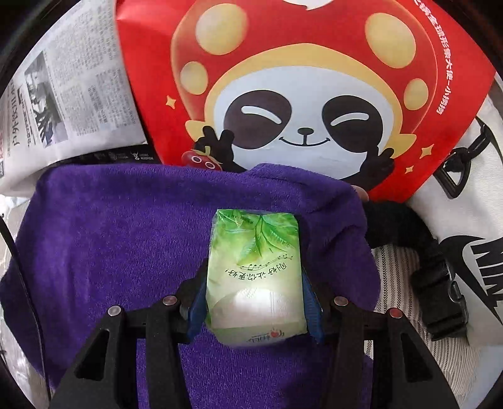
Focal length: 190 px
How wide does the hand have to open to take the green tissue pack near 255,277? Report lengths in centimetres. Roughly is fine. about 5 cm
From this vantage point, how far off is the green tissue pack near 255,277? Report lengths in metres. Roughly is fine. about 0.10 m
